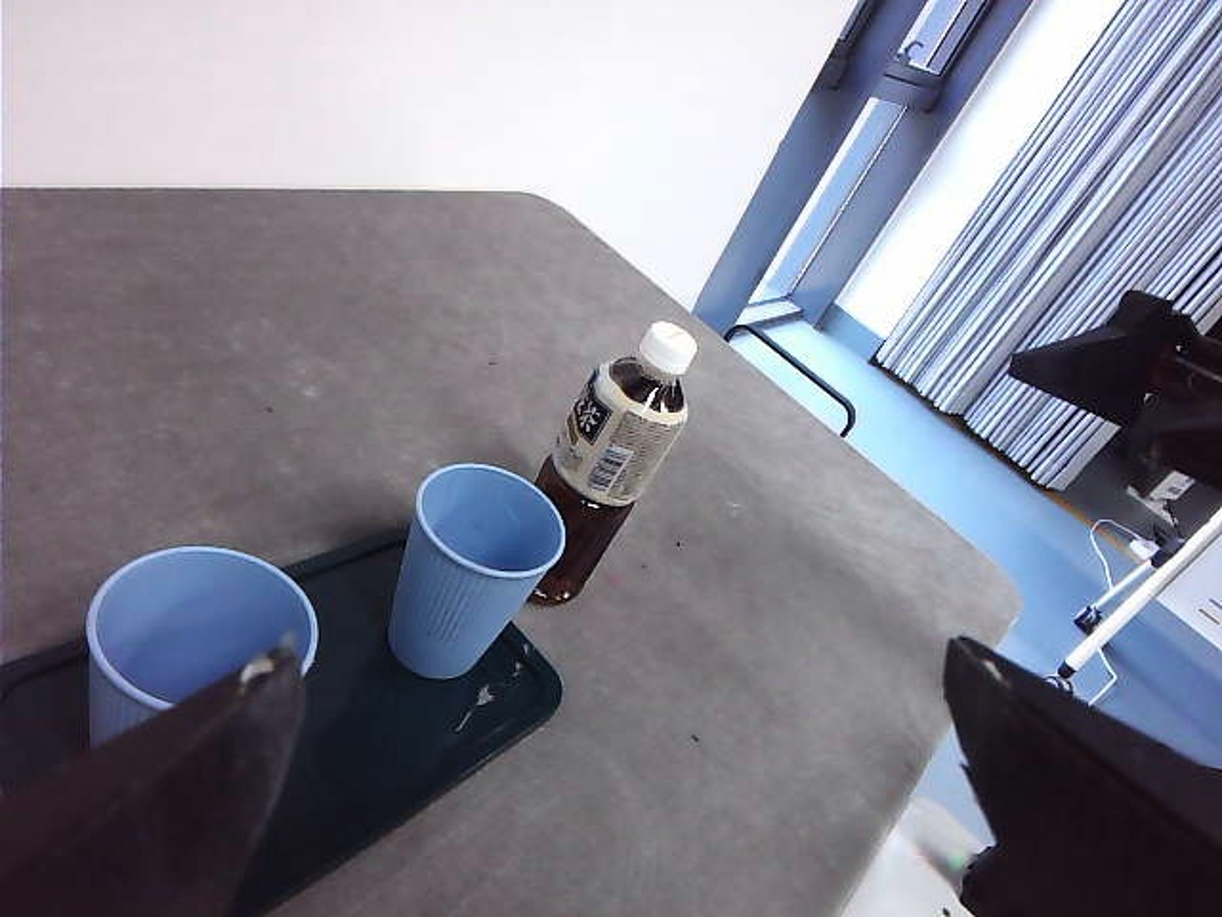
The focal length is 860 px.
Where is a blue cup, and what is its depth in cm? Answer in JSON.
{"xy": [485, 535], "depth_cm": 51.3}
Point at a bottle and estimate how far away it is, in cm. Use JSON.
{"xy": [621, 428], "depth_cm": 51.4}
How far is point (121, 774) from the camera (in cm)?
8.7
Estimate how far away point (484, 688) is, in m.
0.521
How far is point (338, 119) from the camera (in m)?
0.866
